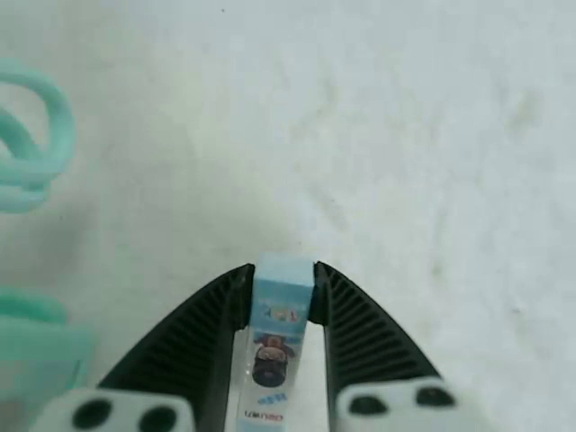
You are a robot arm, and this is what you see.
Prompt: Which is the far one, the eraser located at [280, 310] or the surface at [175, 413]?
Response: The eraser located at [280, 310].

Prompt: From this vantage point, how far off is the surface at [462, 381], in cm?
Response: Roughly 15.4 centimeters.

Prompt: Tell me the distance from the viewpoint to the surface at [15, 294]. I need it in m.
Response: Roughly 0.169 meters.

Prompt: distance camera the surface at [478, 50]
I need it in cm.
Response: Roughly 14.8 centimeters.

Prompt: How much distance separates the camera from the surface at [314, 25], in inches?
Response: Roughly 6.1 inches.

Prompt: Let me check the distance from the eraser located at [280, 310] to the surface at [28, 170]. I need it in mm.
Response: Roughly 118 millimeters.

